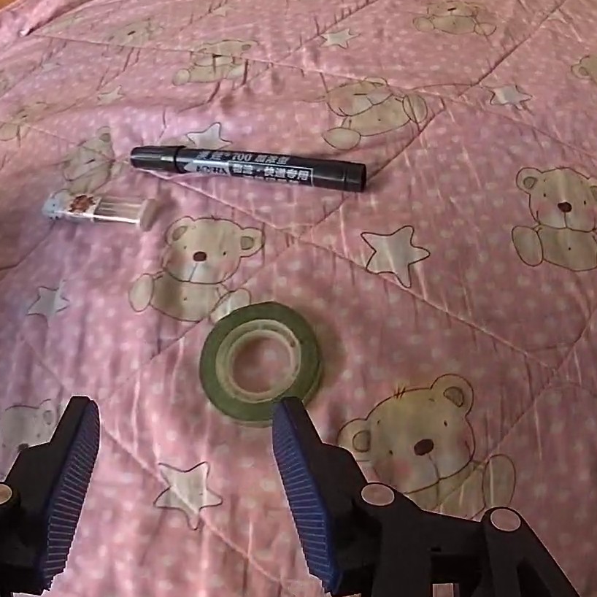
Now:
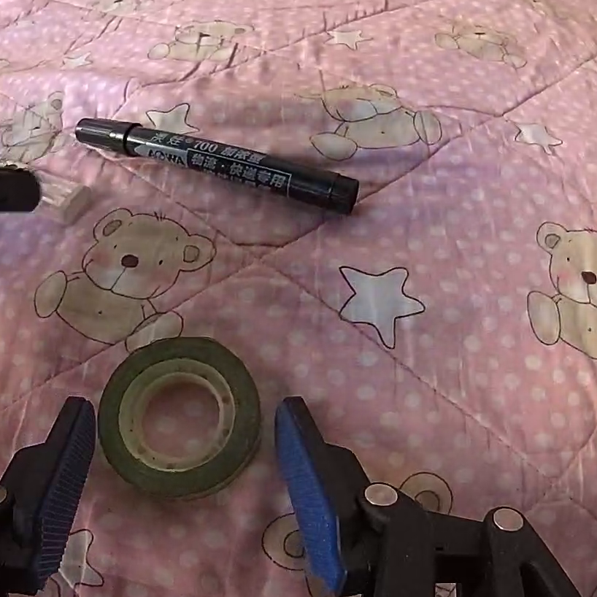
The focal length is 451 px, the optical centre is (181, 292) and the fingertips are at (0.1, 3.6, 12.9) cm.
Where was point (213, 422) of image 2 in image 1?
[286, 361]
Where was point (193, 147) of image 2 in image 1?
[231, 159]
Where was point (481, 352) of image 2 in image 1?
[479, 280]
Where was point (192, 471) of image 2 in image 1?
[276, 400]
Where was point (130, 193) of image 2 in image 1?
[188, 203]
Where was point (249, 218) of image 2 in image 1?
[287, 207]
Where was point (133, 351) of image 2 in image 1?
[217, 322]
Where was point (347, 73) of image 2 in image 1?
[343, 71]
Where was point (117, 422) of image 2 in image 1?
[216, 376]
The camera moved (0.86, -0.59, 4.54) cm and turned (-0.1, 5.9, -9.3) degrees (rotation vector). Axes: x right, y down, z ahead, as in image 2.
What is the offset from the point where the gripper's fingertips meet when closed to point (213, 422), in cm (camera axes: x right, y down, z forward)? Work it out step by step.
In image 1: (286, 361)
Lens distortion: small
With the camera's turn undone = (286, 361) rotated by (0.1, -5.9, 9.3) degrees = (226, 371)
Parallax in y = 371 - 422 = -51 px
Pixels from centre = 371 - 292 = 79 px
Depth = (focal length · move down - pixels from centre · move ahead) / parallax = (451 · (-0.59) - 79 · 4.54) / (-51) = (-266.09 - 358.66) / (-51) = -624.75 / (-51) = 12.2 cm
Right of the camera ≈ 0.9 cm
Down from the camera ≈ 3.7 cm
Offset = (right, down, depth) - fingertips = (0.9, 3.7, 12.2) - (0.1, 3.6, 12.9) = (0.8, 0.1, -0.7) cm
Would the fingertips close on that exact spot? yes
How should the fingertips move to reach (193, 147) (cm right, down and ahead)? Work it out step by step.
In image 1: (231, 159)
Lens distortion: small
With the camera's turn undone = (231, 159) rotated by (0.1, -5.9, 9.3) degrees = (205, 165)
Parallax in y = 165 - 147 = 18 px
Pixels from centre = 165 - 292 = -127 px
Depth = (focal length · move down - pixels from centre · move ahead) / parallax = (451 · (-0.59) - (-127) · 4.54) / 18 = (-266.09 - (-576.58)) / 18 = 310.49 / 18 = 17.2 cm
Right of the camera ≈ 0.5 cm
Down from the camera ≈ -5.8 cm
Offset = (right, down, depth) - fingertips = (0.5, -5.8, 17.2) - (0.1, 3.6, 12.9) = (0.4, -9.4, 4.3) cm
Would the fingertips close on that exact spot? no
